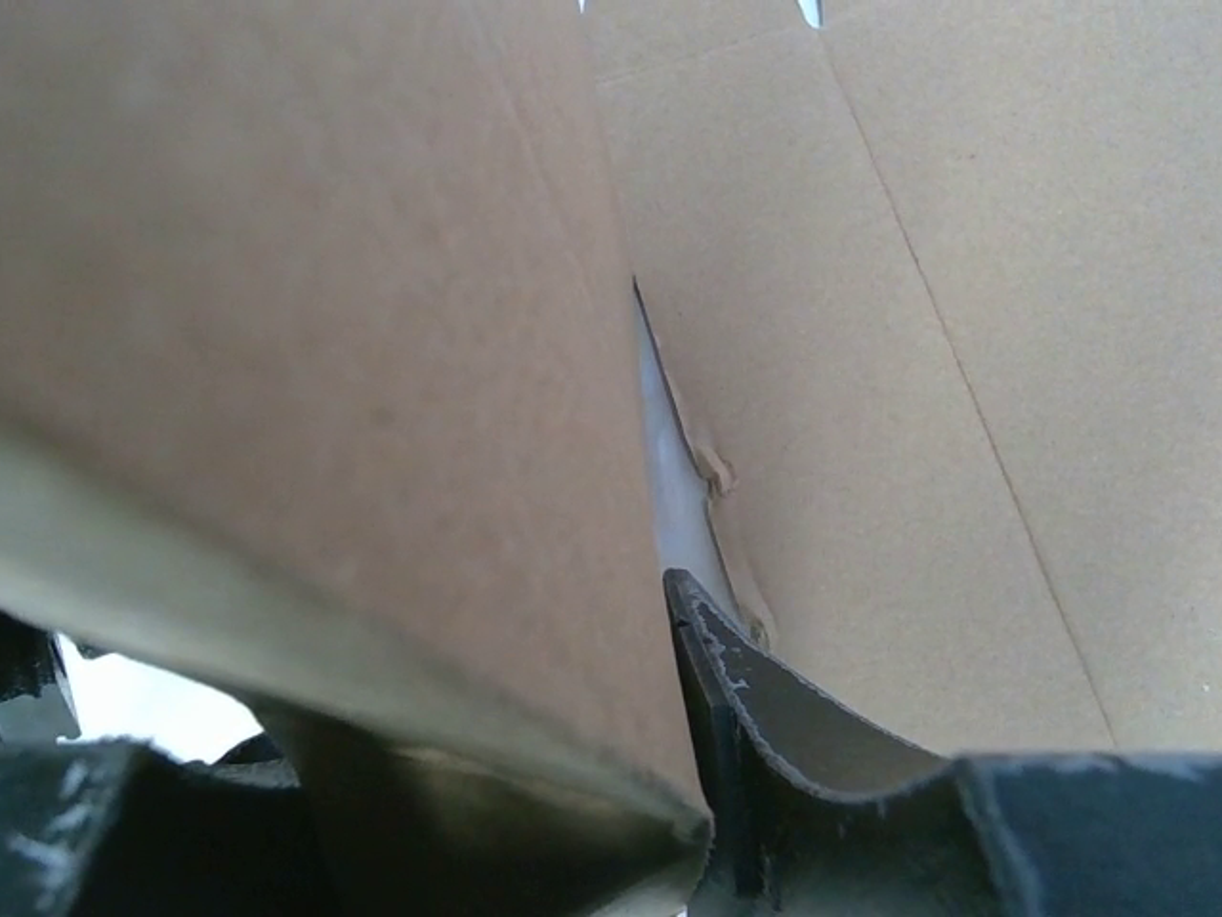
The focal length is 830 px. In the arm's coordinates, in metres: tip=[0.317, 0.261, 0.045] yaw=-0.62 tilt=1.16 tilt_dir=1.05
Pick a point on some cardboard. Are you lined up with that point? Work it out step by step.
Cardboard: pixel (1024, 230)
Spot straight below the gripper: (589, 577)
Error right in the picture ≈ 0.090 m
Error up in the picture ≈ 0.077 m
Picture right, in the arm's axes = (cos(yaw), sin(yaw)) = (cos(-0.62), sin(-0.62)) = (0.814, -0.581)
Picture up, in the arm's axes = (-sin(yaw), cos(yaw)) = (0.581, 0.814)
Move = error right × picture right + error up × picture up = 0.090 × (0.814, -0.581) + 0.077 × (0.581, 0.814) = (0.118, 0.010) m
Goal = tip + move = (0.317, 0.261) + (0.118, 0.010) = (0.435, 0.271) m
Distance to move = √(0.118² + 0.010²) = 0.118 m
Lined up (within 0.02 m)? 0.118 ≥ 0.02, so no
